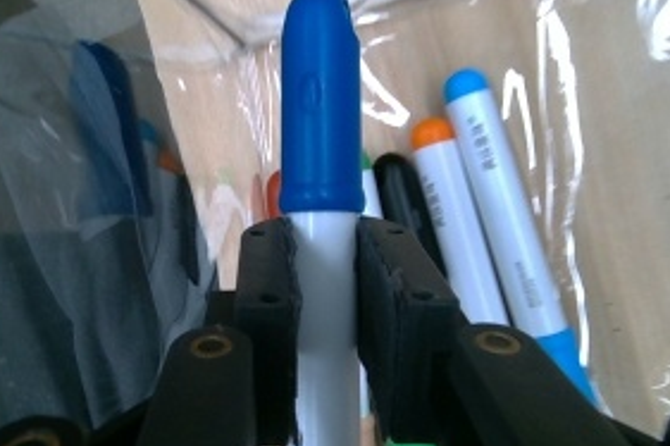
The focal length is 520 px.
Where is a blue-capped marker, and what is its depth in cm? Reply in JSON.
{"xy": [523, 270], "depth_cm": 16.2}
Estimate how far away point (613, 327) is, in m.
0.169
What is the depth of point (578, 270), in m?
0.172
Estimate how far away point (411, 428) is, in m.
0.076
